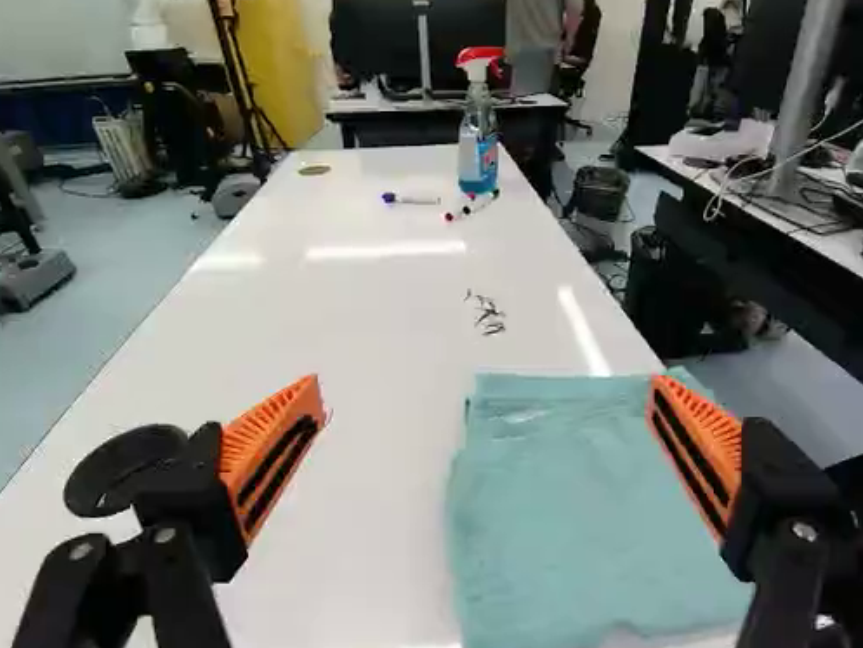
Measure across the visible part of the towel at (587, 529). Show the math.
True size ≈ 19.7 cm
Edges: (556, 377), (609, 630)
Apparent size = √((609 − 556)² + (630 − 377)²) = 258 px
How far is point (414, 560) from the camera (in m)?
0.280
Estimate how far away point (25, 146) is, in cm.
298.2
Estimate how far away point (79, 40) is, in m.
3.629
